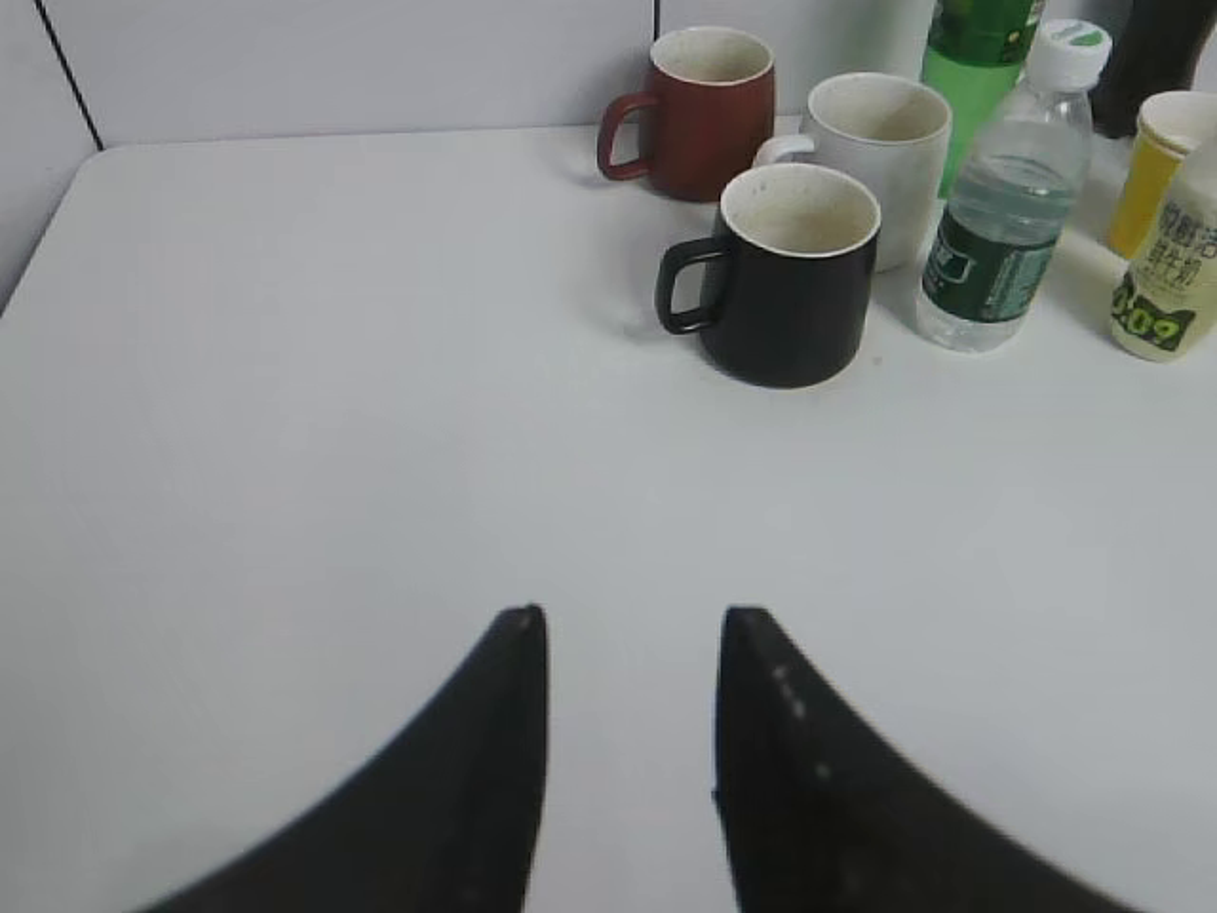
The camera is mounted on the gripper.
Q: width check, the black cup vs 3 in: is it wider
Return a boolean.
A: True
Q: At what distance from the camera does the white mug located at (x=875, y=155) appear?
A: About 20.4 in from the camera.
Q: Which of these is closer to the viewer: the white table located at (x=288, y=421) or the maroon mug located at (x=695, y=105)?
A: Going with the white table.
